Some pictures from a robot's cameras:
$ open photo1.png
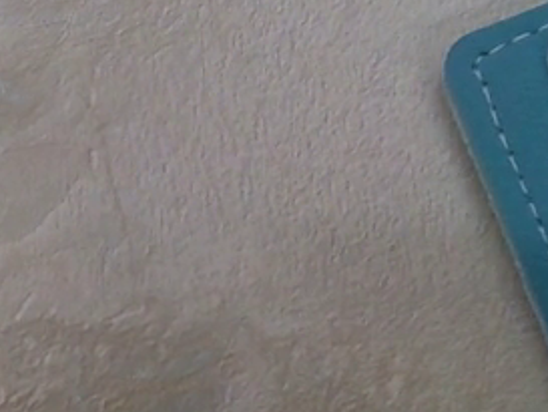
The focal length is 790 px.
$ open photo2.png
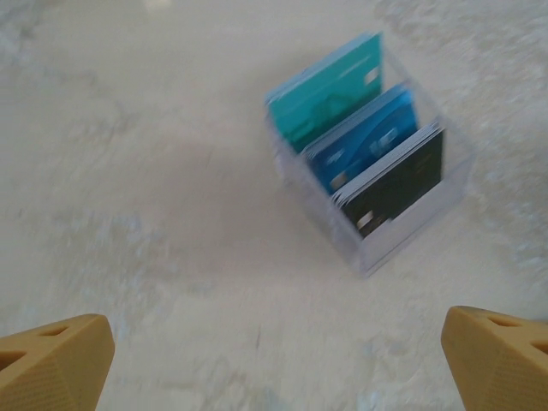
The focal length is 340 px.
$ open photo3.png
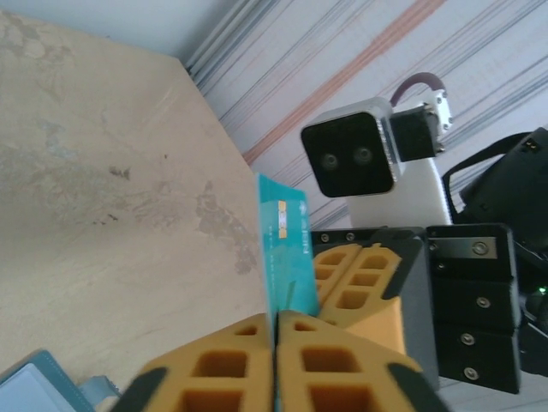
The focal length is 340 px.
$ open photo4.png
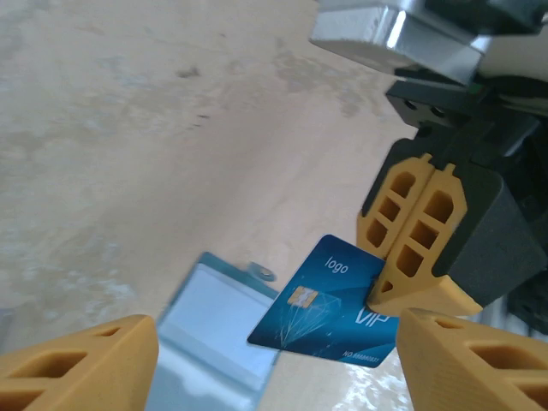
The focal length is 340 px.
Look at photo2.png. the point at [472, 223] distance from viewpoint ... 25.0 cm
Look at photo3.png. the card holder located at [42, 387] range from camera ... 25.6 cm
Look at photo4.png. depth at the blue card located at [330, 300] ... 13.2 cm
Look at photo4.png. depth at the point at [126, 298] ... 28.0 cm
